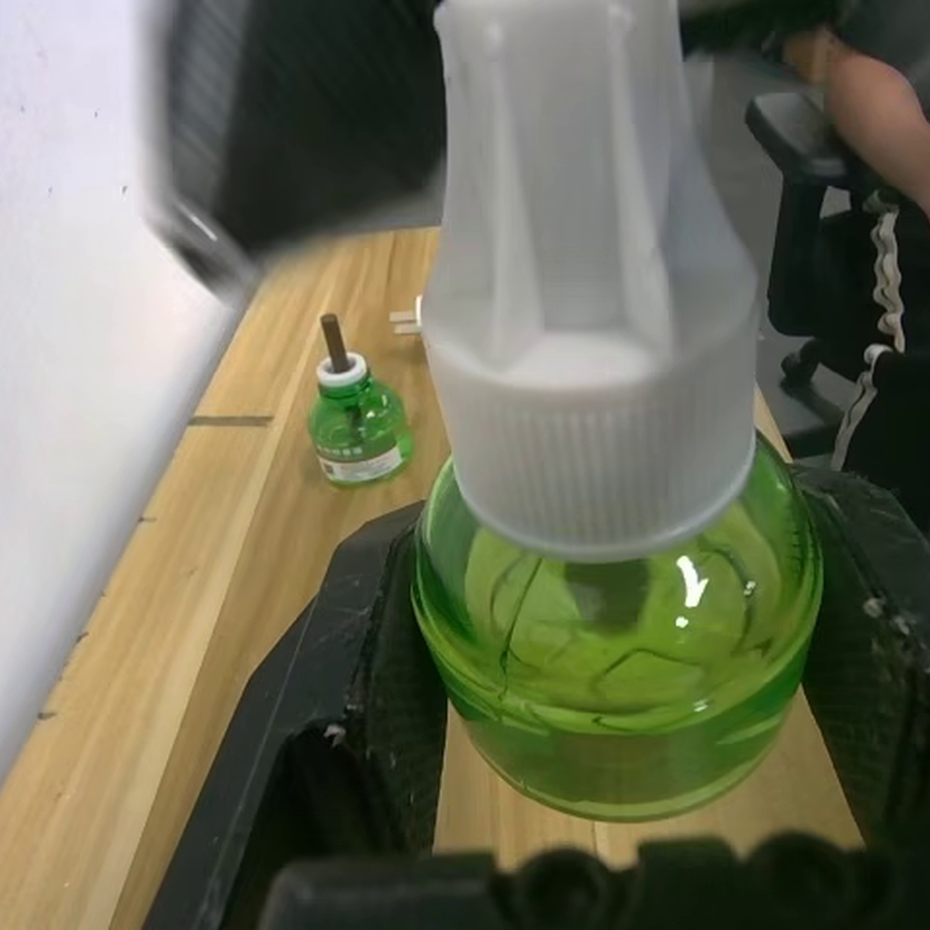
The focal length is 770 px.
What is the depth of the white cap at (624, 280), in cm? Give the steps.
Physical size ≈ 2.6 cm
Opposite edges: (433, 280), (752, 280)
Size in the image = 752 - 433 = 319 px
Depth = focal length * physical size / size in the image = 770 * 2.6 / 319 = 6.3 cm
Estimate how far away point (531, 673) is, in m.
0.069
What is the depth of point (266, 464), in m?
0.347
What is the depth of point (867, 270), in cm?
90.3
